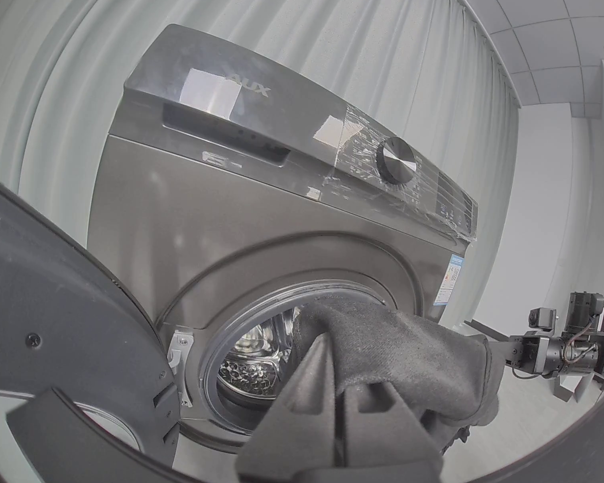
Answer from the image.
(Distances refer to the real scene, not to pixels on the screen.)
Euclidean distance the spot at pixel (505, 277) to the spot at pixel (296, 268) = 2582 millimetres
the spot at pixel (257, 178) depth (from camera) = 188 millimetres
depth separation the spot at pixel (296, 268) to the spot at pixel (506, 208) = 1351 millimetres
